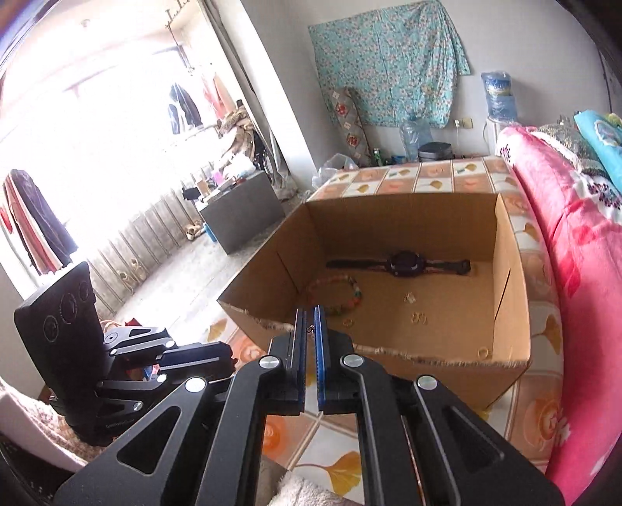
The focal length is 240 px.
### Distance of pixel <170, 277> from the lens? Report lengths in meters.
1.844

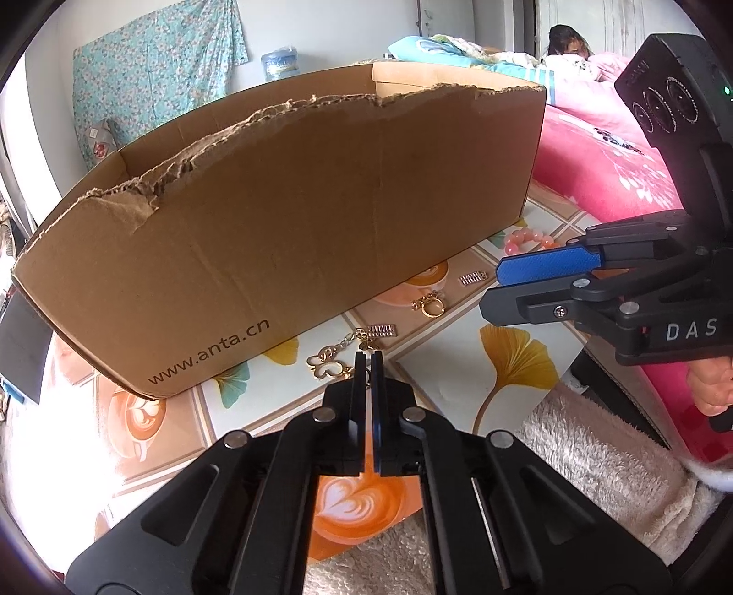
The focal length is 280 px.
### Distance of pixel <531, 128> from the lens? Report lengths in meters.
0.149

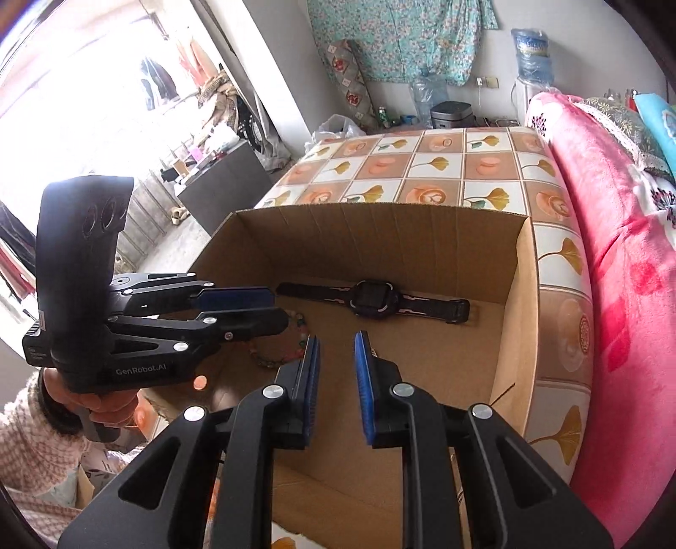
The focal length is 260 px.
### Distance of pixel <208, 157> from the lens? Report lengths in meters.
1.348

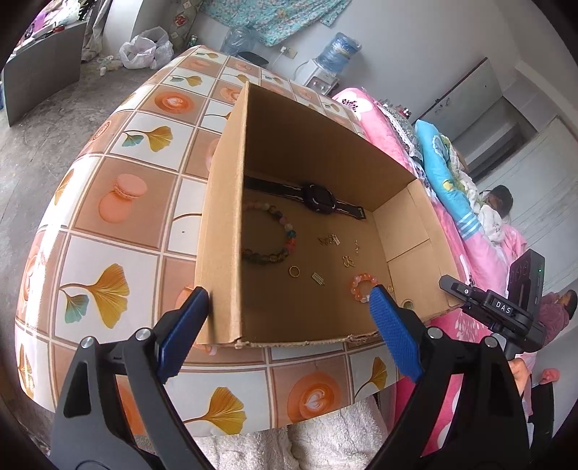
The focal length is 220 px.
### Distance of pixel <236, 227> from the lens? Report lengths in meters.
0.104

